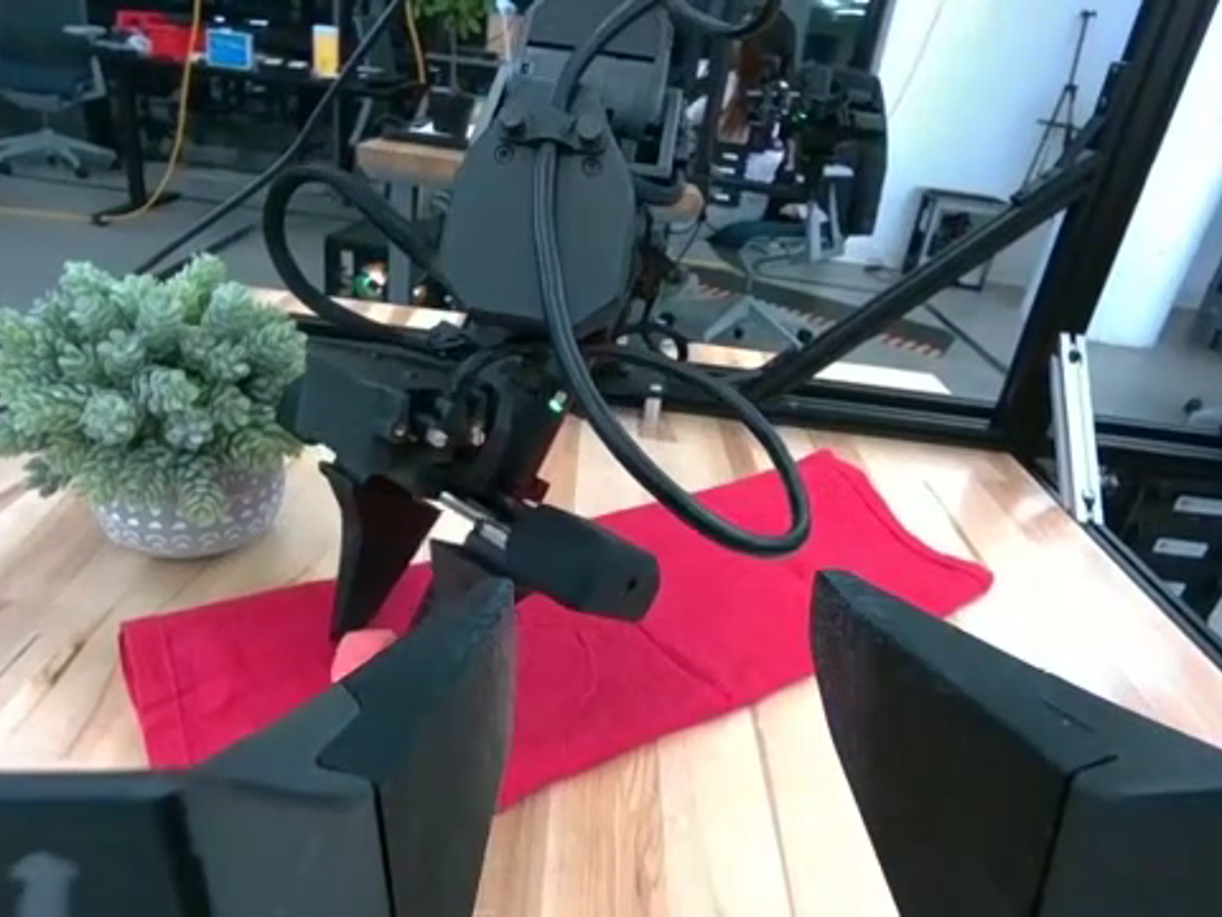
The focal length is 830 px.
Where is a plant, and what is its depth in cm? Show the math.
Pixel: (143, 368)
Edges: (126, 503), (140, 277)
Span in pixels = sqrt((140 - 126)**2 + (503 - 277)**2) = 226 px
Real span ~ 10.4 cm
Depth = focal length * real span / span in pixels = 830 * 10.4 / 226 = 38.2 cm
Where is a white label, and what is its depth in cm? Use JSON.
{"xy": [1190, 505], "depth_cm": 69.6}
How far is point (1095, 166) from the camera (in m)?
0.596
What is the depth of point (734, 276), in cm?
342.8
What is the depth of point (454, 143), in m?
1.915
